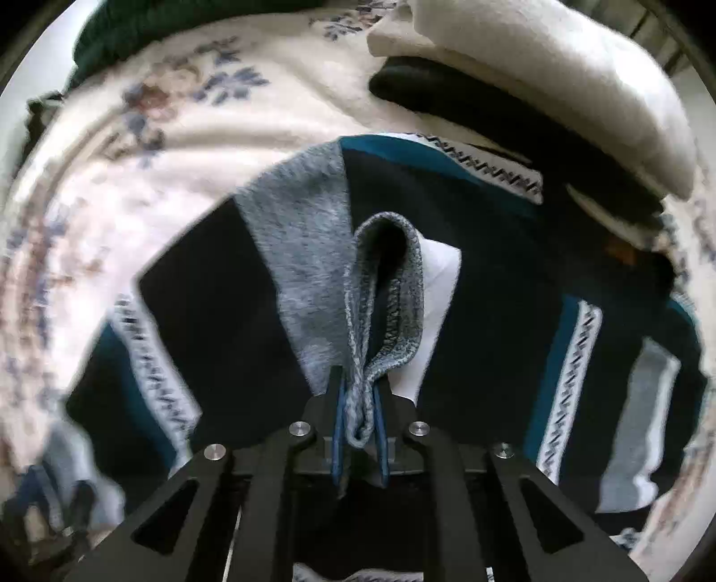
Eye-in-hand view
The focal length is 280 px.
> distance camera the surface at column 386, row 454
Round it. Say it as you would aloud.
seven centimetres
> Now find how far the surface at column 326, row 407 is from the surface at column 433, row 481. Round it. Say it as you would aloud.
four centimetres
> Which one is less deep in the scene, the surface at column 290, row 461 or the surface at column 378, row 413?
the surface at column 290, row 461
